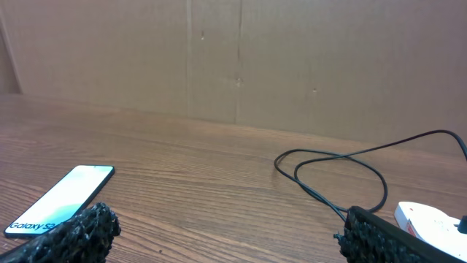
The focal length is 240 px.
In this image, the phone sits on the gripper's left.
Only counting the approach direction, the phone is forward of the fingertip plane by 212 mm.
